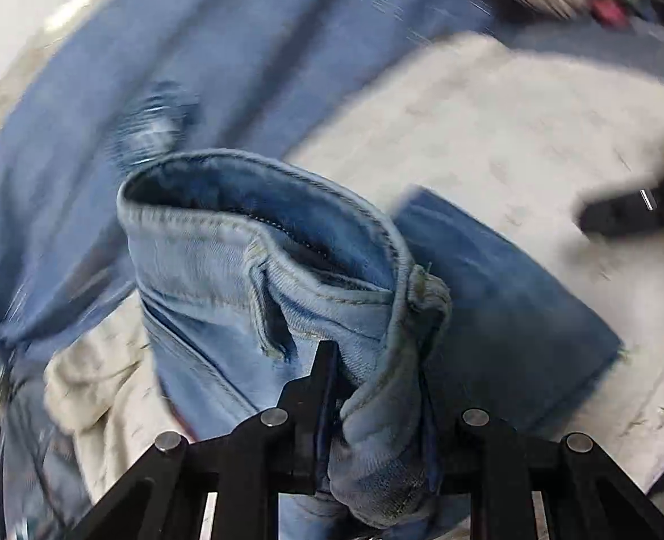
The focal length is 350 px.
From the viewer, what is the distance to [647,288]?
0.414 feet

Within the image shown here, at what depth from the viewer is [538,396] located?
0.439 feet

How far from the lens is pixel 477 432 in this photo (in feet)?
0.222

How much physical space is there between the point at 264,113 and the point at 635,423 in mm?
485

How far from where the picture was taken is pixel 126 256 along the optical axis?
44.7 cm

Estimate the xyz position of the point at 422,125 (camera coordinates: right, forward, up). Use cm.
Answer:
(8.1, 29.3, 13.2)

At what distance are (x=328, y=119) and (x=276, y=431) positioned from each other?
395 mm

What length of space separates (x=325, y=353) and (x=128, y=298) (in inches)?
18.01

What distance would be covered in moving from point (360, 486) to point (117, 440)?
39.4 centimetres

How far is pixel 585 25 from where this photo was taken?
246 mm

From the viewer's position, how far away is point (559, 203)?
0.588 ft

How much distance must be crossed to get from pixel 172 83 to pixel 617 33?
22.11 inches

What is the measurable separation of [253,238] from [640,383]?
0.187 m

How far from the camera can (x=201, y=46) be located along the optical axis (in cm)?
39.0

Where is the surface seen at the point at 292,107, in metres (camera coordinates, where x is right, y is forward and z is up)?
(-0.055, 0.421, 0.212)

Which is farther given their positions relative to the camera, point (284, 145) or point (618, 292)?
point (284, 145)

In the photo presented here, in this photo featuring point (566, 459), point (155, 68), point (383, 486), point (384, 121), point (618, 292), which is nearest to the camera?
point (566, 459)

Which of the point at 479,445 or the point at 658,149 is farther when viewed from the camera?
the point at 658,149

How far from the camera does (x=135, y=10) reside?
1.142 ft

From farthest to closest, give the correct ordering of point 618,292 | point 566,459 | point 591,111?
point 591,111
point 618,292
point 566,459

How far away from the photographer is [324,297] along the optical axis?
103mm

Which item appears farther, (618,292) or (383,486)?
(618,292)

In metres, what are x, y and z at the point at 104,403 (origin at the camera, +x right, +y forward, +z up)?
(-0.306, 0.368, -0.175)
